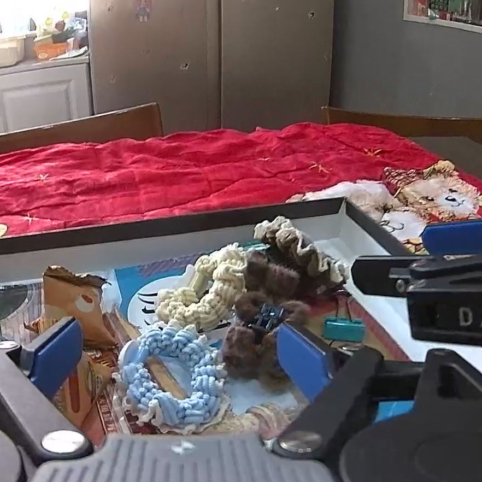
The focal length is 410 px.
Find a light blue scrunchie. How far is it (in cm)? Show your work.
Location: (163, 341)
Edge pixels: (120, 367), (222, 382)
Size in the image = sqrt((222 - 120)**2 + (382 - 367)**2) = 103 px
Real size ~ 5.4 cm
Depth = focal length * real size / size in the image = 410 * 5.4 / 103 = 21.5 cm
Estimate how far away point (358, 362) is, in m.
0.089
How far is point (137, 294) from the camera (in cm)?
28.4
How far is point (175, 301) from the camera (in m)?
0.250
